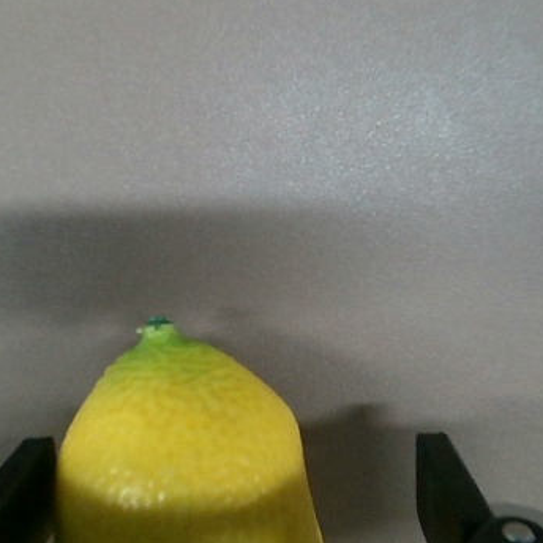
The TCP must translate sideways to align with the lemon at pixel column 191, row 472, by 7 millimeters to the left.
